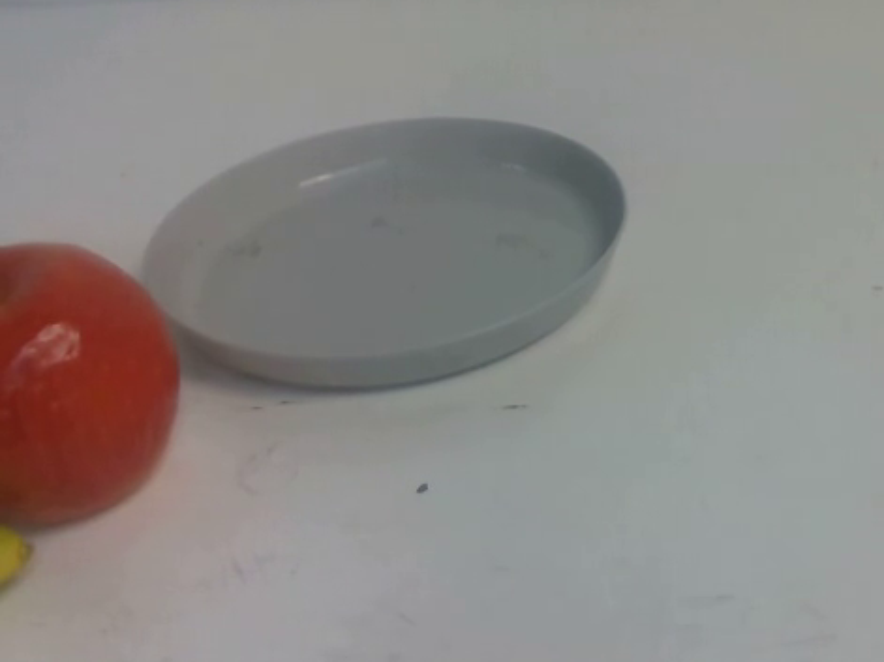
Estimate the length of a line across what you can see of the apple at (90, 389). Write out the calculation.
Physical size ≈ 7.8 cm
Opposite edges: (90, 254), (90, 516)
Size in the image = 516 - 254 = 262 px
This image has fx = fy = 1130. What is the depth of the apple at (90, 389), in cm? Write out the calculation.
Depth = focal length × physical size / size in the image = 1130 × 7.8 / 262 = 33.6 cm
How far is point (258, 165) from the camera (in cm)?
48.3
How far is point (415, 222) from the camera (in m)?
0.469
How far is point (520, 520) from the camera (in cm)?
33.1
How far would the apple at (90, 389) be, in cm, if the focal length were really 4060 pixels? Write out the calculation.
Depth = focal length × physical size / size in the image = 4060 × 7.8 / 262 = 120.9 cm
